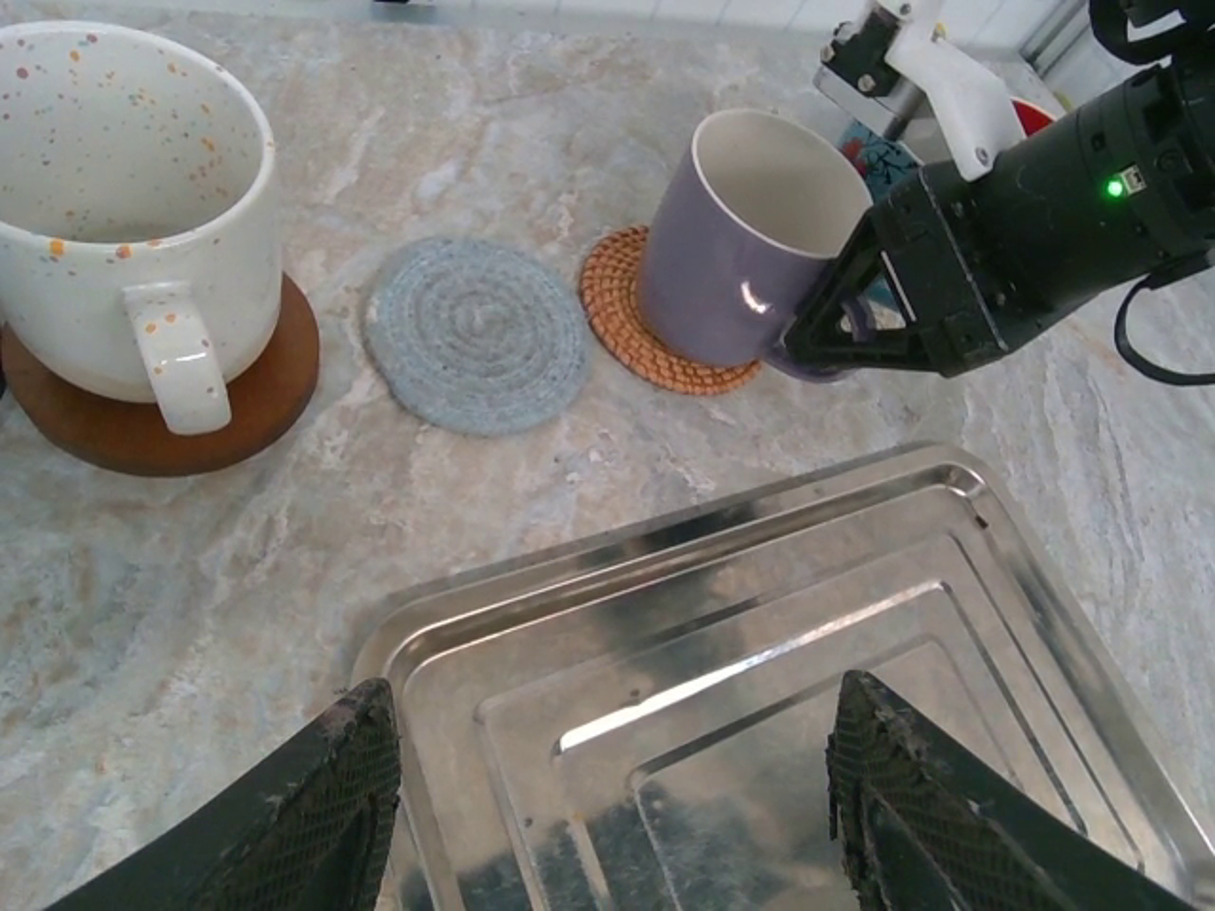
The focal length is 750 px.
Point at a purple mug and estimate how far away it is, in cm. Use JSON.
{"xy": [731, 247], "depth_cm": 30.0}
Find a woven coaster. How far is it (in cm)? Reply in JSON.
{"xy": [617, 314], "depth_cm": 37.7}
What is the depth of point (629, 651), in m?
0.302
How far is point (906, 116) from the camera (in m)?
0.266
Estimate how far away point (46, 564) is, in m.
0.250
